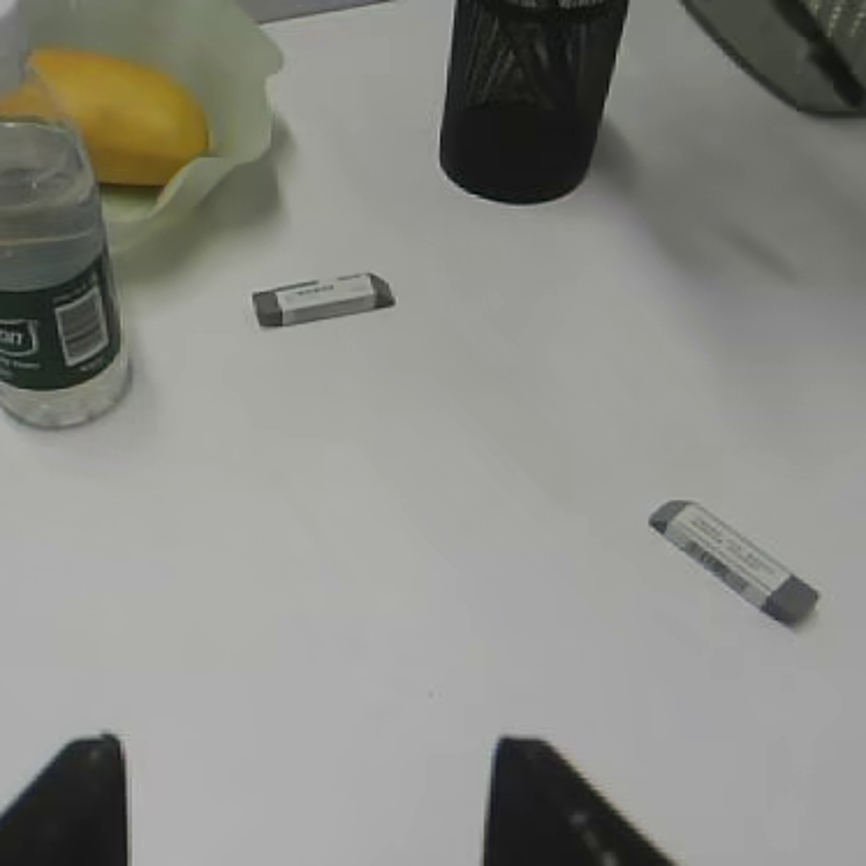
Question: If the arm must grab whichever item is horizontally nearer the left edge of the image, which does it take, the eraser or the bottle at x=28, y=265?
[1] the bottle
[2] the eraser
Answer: 1

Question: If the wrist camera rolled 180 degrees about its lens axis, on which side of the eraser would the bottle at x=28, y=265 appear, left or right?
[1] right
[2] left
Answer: 1

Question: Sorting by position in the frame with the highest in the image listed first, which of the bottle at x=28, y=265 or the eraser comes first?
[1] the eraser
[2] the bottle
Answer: 2

